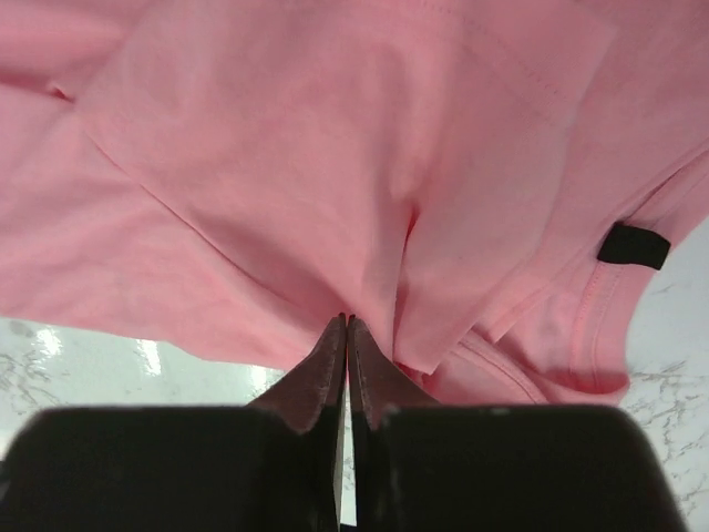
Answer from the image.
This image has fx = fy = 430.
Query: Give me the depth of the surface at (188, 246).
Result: The surface at (188, 246) has a depth from the camera of 173 millimetres.
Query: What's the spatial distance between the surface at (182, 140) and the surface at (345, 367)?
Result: The distance from the surface at (182, 140) to the surface at (345, 367) is 97 millimetres.
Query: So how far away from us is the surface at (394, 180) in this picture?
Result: From the viewpoint of this photo, the surface at (394, 180) is 153 millimetres away.
